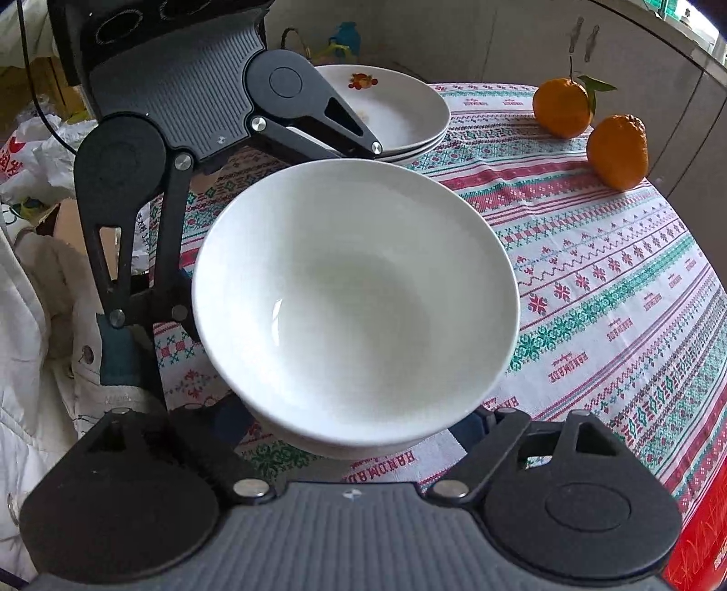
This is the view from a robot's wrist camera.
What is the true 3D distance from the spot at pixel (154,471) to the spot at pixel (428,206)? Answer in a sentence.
The distance from the spot at pixel (154,471) to the spot at pixel (428,206) is 12.9 centimeters.
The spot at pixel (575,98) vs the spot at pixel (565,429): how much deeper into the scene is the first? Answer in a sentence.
Along the optical axis, the spot at pixel (575,98) is offset behind the spot at pixel (565,429) by 19.9 centimeters.
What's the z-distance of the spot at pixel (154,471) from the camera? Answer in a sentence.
The spot at pixel (154,471) appears at a camera distance of 5.5 centimeters.
